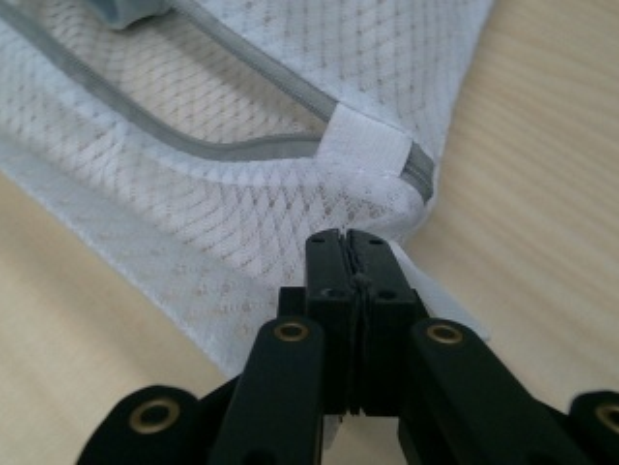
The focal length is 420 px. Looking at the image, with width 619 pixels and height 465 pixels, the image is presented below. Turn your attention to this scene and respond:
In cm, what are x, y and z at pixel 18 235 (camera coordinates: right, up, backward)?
(-9.5, -0.1, -13.4)

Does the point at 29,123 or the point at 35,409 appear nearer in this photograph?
the point at 35,409

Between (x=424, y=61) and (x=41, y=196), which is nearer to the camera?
(x=41, y=196)

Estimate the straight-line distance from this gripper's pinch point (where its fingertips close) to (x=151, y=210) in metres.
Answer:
0.065

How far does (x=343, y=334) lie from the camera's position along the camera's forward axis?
0.075 metres

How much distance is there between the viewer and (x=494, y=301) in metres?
0.135

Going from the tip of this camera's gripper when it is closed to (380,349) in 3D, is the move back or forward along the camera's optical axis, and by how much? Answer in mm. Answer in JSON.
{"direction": "back", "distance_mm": 39}

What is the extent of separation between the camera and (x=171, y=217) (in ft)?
0.447

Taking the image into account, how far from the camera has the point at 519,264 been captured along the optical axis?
0.141 m

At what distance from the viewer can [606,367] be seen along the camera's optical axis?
12.8 cm

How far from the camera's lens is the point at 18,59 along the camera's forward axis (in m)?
0.161

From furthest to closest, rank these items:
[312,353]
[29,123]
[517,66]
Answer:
[517,66], [29,123], [312,353]

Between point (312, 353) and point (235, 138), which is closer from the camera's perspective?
point (312, 353)

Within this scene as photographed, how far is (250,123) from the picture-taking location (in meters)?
0.166

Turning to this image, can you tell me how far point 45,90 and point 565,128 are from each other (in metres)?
0.205

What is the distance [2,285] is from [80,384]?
4.1 centimetres

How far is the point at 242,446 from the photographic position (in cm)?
4.8

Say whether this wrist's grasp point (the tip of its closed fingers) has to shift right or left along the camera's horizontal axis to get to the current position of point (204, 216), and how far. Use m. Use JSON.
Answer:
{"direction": "left", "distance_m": 0.041}

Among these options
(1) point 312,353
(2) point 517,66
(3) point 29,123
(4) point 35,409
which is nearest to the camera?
(1) point 312,353

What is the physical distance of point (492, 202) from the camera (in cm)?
15.1

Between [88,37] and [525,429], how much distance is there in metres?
0.207

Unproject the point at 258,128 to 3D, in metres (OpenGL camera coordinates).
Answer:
(-0.020, 0.041, -0.165)

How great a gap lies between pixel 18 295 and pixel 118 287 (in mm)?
31

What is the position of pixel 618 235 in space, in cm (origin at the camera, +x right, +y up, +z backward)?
(10.9, -0.1, -14.9)

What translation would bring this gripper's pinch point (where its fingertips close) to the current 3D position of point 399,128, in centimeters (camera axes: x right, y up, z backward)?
(2.6, 4.4, -4.2)

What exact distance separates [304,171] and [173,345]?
0.069 metres

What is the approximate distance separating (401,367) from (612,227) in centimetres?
12.2
